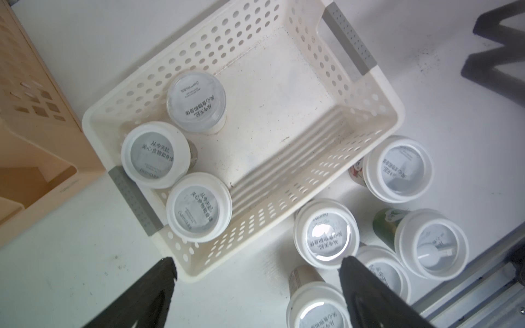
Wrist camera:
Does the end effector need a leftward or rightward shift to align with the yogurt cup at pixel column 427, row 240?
From what I can see, right.
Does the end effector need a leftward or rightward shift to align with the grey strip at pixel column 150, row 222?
From what I can see, left.
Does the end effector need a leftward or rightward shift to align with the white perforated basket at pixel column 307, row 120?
From what I can see, right.
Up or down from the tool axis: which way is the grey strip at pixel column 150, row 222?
The gripper should go down.
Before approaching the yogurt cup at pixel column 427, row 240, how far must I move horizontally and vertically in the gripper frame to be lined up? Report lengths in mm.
It's 191mm right and 81mm down in the gripper's frame.
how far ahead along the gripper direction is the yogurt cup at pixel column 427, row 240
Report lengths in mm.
85mm along the approach axis.
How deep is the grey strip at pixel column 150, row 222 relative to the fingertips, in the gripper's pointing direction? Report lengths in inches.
3.3in forward.
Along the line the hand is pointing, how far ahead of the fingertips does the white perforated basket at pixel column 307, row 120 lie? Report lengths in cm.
21.0cm along the approach axis.
